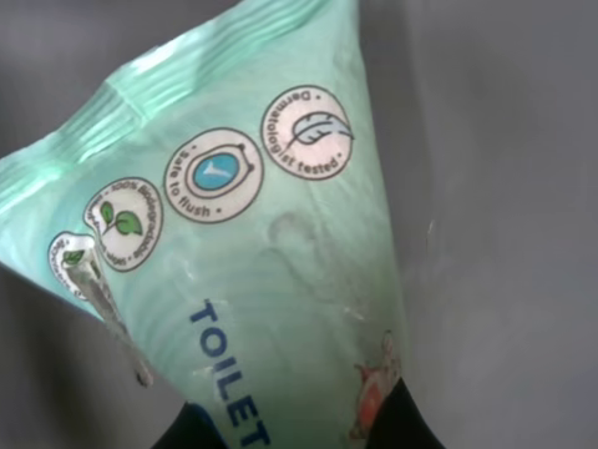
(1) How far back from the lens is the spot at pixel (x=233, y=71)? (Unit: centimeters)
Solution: 10.1 centimeters.
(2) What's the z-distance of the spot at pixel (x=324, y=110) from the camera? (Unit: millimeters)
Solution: 96 millimeters.
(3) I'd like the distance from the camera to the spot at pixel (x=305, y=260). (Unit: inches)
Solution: 3.1 inches.
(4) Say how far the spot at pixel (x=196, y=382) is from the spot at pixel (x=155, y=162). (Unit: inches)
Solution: 2.1 inches.
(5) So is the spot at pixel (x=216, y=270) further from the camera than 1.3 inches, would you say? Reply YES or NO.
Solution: YES.
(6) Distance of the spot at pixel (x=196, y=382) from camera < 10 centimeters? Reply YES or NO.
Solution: YES.
